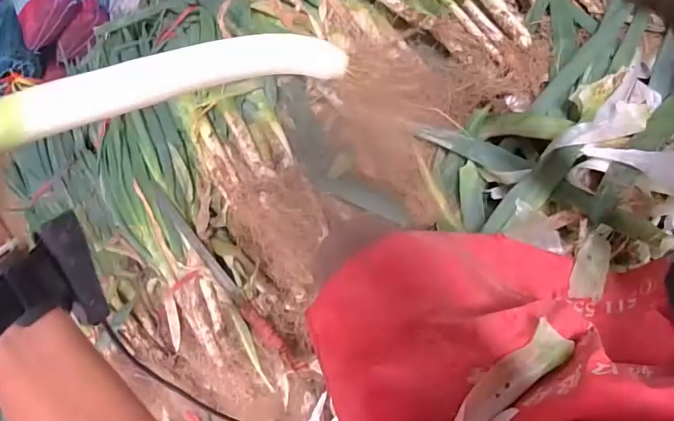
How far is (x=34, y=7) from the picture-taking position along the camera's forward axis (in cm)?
161.6

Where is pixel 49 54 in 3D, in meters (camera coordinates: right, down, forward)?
(-1.265, -0.685, 1.789)

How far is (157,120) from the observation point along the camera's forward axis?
3.566 feet

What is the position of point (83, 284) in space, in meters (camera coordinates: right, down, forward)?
(-0.156, 0.041, 0.269)

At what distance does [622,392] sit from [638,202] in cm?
39.2

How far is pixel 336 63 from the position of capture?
346 mm

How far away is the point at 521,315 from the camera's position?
399mm

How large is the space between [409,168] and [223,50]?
542 mm

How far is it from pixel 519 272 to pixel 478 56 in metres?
0.441

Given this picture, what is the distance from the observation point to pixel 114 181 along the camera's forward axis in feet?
3.600

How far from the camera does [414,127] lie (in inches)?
31.09

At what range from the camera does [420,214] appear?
2.541ft

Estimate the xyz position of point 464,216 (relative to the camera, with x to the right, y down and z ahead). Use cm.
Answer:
(19.7, 0.9, 74.9)

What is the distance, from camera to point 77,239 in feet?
0.905

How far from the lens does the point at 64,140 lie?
52.42 inches
